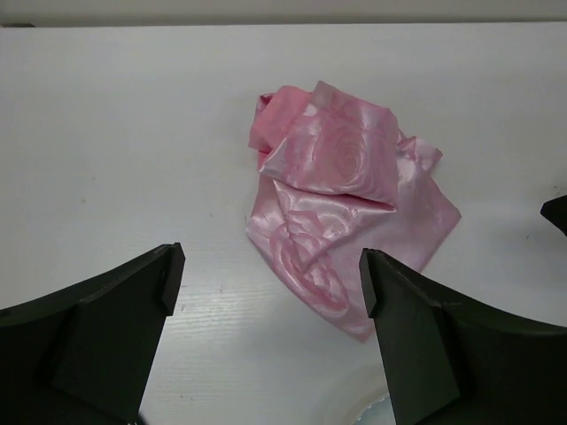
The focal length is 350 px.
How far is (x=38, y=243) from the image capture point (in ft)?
1.427

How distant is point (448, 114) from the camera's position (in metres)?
0.490

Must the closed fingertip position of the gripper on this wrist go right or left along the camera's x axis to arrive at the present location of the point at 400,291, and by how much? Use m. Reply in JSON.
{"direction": "right", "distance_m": 0.042}

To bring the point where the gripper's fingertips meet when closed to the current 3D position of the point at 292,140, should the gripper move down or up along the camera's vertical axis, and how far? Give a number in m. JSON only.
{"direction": "up", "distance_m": 0.104}

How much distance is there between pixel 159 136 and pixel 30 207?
189mm

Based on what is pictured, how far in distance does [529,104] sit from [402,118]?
0.647ft

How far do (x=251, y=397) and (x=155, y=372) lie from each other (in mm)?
115

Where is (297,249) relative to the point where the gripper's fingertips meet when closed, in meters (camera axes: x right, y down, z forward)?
(0.023, 0.024, 0.277)

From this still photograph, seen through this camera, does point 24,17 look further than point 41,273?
Yes

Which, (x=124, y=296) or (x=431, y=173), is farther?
(x=431, y=173)

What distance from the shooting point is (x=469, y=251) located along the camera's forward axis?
44.6 centimetres

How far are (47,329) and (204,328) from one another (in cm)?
36.1

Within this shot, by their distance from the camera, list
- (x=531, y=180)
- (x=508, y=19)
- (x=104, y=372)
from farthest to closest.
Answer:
(x=508, y=19) > (x=531, y=180) > (x=104, y=372)

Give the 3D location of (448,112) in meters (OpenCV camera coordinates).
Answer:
(0.234, -0.146, 0.491)

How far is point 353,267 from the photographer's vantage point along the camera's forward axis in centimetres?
43.4

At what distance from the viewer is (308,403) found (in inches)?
15.61

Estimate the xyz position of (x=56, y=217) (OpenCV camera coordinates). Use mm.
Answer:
(-293, 2, 444)

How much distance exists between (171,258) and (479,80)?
54.7cm

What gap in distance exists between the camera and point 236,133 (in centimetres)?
47.9

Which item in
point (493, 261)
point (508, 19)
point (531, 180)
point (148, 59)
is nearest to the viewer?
point (493, 261)

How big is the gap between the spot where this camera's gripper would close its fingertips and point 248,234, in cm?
28.5

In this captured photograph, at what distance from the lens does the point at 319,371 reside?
1.316 feet

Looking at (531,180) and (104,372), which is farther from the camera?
(531,180)

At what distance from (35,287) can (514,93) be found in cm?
70.3

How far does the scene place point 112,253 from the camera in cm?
43.5

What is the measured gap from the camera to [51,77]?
0.496 metres

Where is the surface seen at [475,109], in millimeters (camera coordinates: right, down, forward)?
(275, -153, 495)
